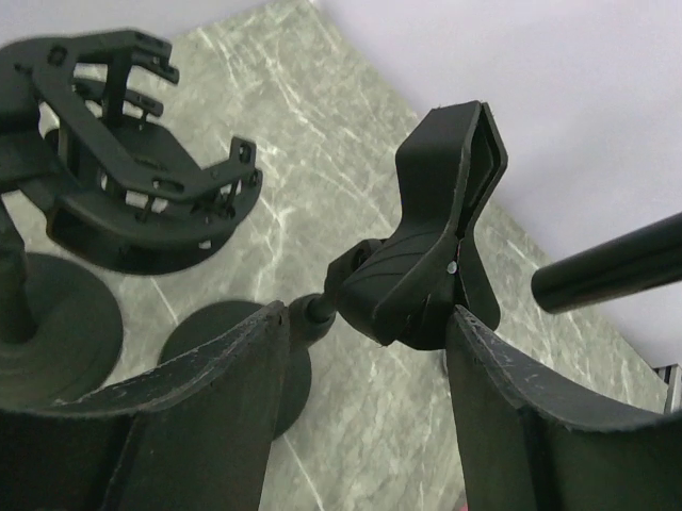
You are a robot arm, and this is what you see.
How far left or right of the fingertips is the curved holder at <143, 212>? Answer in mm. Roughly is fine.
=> 82 mm to the left.
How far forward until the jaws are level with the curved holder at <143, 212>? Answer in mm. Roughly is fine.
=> 36 mm.
